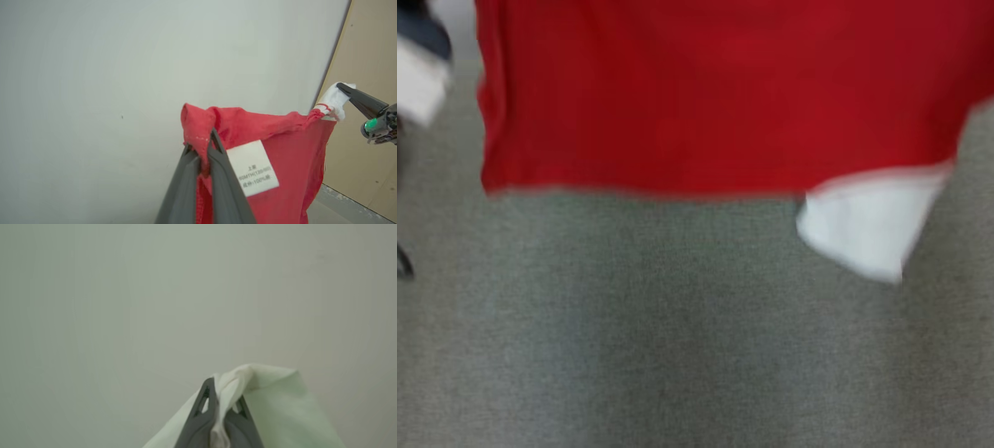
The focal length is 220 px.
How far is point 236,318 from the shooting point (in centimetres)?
37.6

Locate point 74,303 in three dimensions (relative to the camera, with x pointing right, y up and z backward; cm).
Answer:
(-23.6, 6.1, -45.4)

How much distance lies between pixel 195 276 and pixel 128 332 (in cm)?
16.5

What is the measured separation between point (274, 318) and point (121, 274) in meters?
0.284

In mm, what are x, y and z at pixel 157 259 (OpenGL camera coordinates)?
(-70, 133, -406)

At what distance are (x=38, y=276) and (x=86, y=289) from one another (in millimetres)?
109

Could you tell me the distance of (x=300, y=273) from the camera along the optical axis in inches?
13.53

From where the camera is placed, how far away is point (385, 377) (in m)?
0.315

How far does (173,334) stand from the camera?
1.344 feet

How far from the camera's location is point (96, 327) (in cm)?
44.8

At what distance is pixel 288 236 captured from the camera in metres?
0.345

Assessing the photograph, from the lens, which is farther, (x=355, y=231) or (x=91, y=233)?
(x=91, y=233)

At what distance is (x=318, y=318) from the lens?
33.9 cm

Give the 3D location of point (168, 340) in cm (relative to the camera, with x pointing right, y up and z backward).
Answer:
(-5.5, -0.9, -41.3)

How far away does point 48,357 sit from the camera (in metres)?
0.485

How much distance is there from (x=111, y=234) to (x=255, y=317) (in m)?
0.297

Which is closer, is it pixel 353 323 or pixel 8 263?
pixel 353 323

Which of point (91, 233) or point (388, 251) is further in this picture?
point (91, 233)

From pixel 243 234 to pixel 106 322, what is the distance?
295 millimetres

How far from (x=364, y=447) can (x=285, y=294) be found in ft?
0.952

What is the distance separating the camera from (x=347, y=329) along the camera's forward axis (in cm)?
32.8
